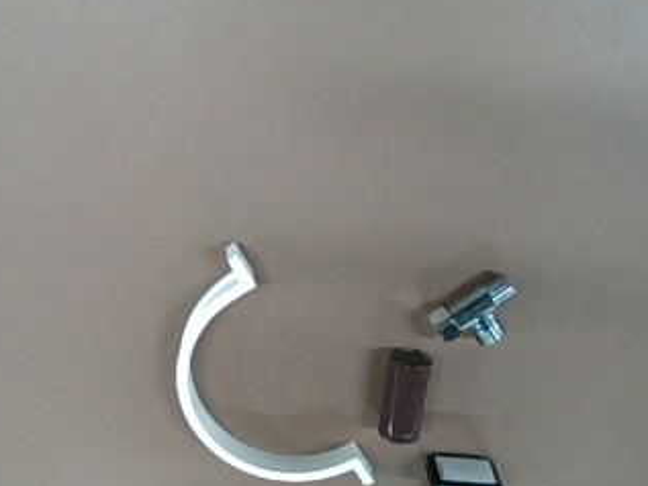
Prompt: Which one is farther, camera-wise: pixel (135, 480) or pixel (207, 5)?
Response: Pixel (135, 480)

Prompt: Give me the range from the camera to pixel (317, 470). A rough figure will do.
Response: Roughly 561 mm

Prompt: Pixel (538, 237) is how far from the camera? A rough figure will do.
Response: Roughly 543 mm

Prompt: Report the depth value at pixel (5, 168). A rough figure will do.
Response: Roughly 497 mm

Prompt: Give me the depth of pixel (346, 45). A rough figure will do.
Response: Roughly 495 mm

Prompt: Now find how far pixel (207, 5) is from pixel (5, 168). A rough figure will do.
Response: Roughly 165 mm

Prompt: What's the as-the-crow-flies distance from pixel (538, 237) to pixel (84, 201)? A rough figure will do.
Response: Roughly 302 mm

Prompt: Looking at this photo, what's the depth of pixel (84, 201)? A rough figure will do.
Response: Roughly 509 mm

